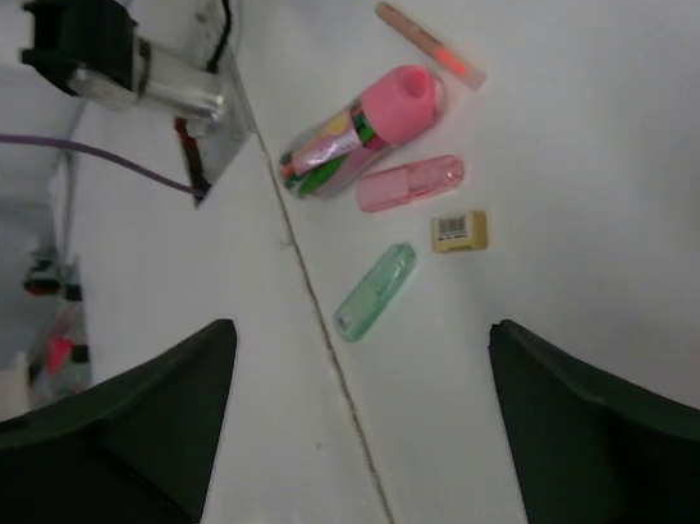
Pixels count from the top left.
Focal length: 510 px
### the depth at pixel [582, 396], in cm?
About 8.5 cm.

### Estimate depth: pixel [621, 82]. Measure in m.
About 0.247 m.

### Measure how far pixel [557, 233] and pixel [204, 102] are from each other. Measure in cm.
About 39.0 cm.

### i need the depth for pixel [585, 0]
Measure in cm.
About 26.2 cm.

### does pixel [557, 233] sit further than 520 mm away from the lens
No.

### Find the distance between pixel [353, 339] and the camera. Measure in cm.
About 36.8 cm.

